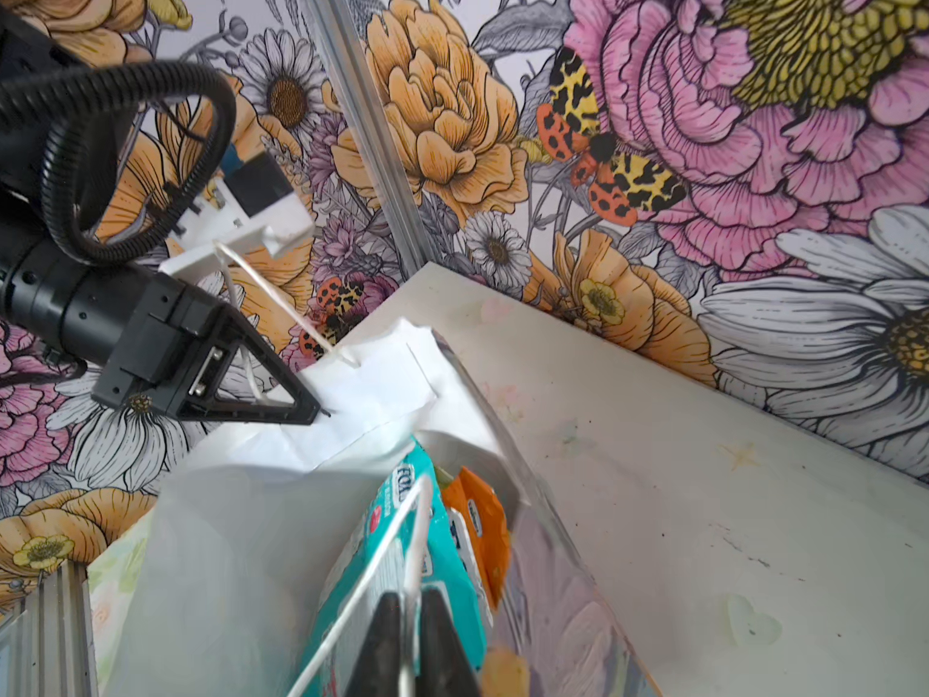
required lateral move for the teal snack packet	Left
